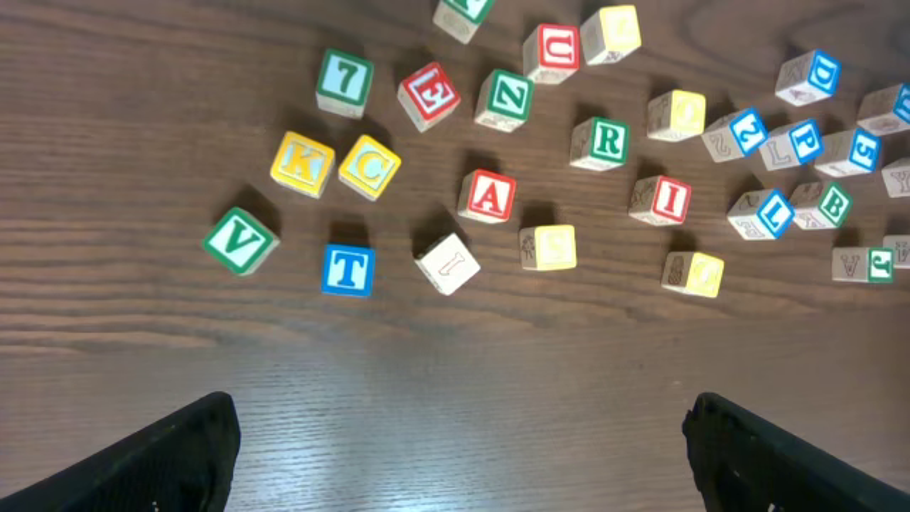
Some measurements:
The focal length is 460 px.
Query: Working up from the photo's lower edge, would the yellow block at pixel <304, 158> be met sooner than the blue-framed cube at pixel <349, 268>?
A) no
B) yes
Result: A
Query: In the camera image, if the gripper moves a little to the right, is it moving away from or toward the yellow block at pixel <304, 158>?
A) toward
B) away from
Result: B
